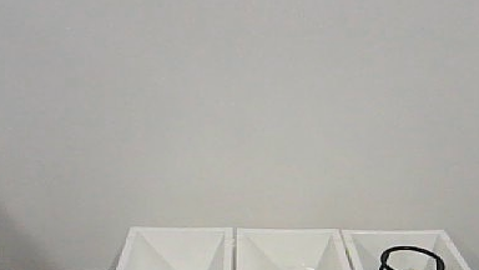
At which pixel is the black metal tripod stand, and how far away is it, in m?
(384, 254), 0.909 m
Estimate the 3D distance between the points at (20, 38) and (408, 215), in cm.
63.6
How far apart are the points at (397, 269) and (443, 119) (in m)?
0.23
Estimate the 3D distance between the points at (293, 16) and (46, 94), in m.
0.37
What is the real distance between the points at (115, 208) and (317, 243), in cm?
32.1
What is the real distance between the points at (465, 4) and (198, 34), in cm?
37.2
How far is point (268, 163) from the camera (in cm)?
93.8
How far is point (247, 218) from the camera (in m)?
0.98
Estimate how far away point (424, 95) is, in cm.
90.0
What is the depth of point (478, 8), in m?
0.85
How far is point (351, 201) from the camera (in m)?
0.96
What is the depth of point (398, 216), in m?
0.97
